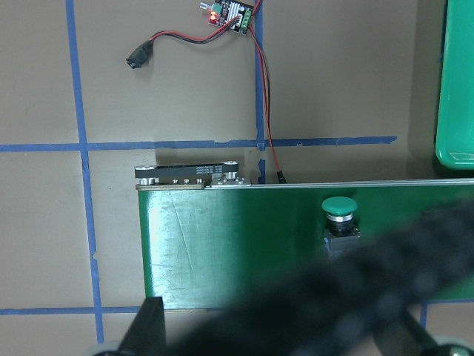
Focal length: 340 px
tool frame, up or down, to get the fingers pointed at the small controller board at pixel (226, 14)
Up.
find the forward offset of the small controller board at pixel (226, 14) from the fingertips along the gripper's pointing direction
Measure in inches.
11.9 in.
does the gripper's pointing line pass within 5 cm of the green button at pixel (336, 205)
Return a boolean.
False
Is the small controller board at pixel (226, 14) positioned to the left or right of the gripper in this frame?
Left.
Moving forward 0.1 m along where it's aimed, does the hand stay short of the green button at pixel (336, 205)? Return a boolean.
True
